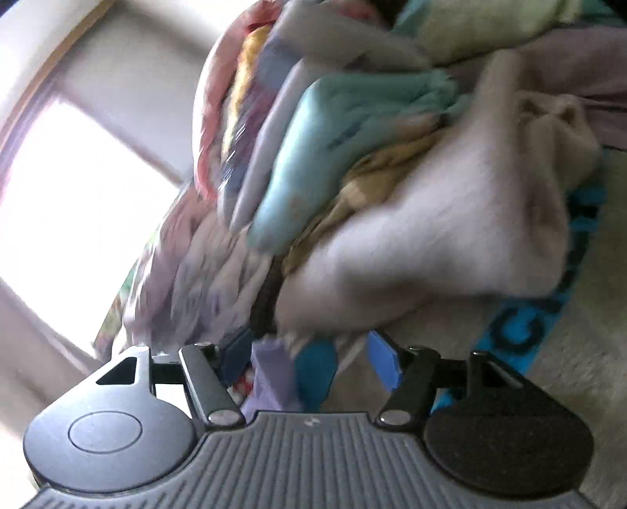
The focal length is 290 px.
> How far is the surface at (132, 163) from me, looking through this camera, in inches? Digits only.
61
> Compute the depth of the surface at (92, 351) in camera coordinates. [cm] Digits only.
149
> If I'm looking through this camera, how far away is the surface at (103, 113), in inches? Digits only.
51
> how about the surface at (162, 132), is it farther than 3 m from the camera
no
